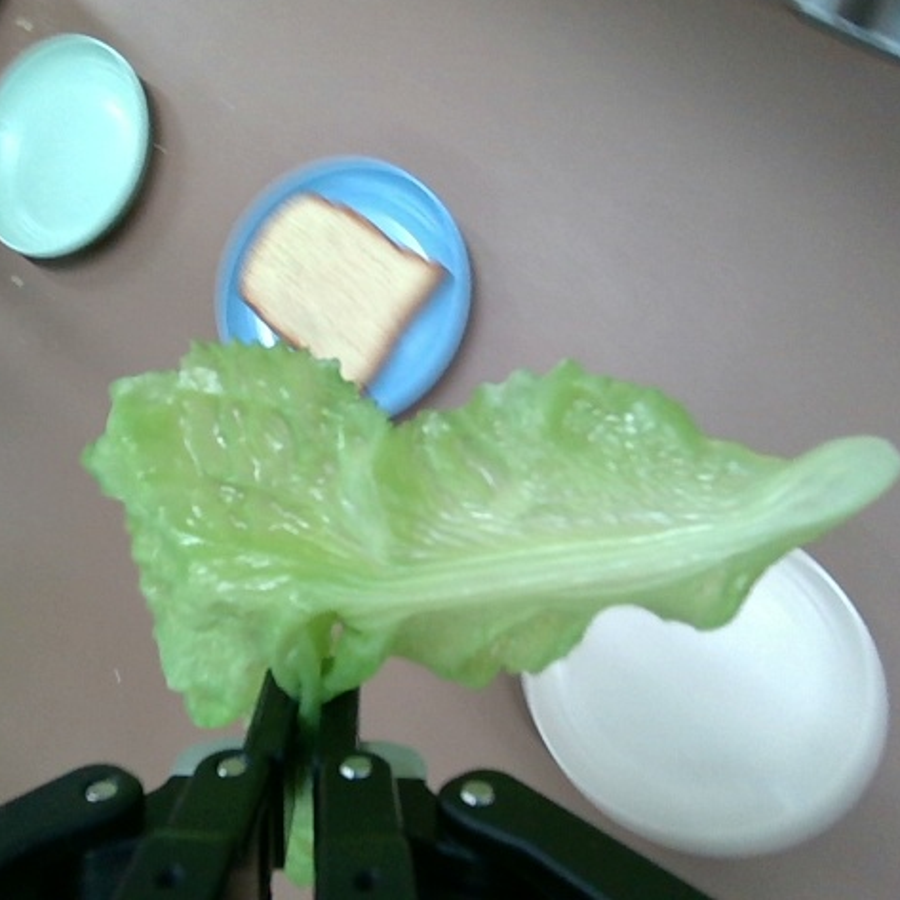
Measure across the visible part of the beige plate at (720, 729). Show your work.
Real size ~ 19.5 cm
Edges: (564, 772), (883, 670)
Size in the image = sqrt((883 - 564)**2 + (772 - 670)**2) = 335 px
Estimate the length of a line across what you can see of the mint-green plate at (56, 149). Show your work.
Real size ~ 19.7 cm
Edges: (11, 247), (111, 48)
Size in the image = sqrt((111 - 11)**2 + (247 - 48)**2) = 223 px
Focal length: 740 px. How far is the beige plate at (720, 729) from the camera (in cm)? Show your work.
Depth = focal length * real size / size in the image = 740 * 19.5 / 335 = 43.1 cm
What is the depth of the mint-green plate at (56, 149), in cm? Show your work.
Depth = focal length * real size / size in the image = 740 * 19.7 / 223 = 65.4 cm
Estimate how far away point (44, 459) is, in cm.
67.4
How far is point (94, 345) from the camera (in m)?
0.657
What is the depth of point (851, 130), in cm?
44.7
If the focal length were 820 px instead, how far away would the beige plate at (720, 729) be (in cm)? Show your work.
Depth = focal length * real size / size in the image = 820 * 19.5 / 335 = 47.7 cm
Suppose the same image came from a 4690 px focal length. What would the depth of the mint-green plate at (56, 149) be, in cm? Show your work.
Depth = focal length * real size / size in the image = 4690 * 19.7 / 223 = 414.3 cm
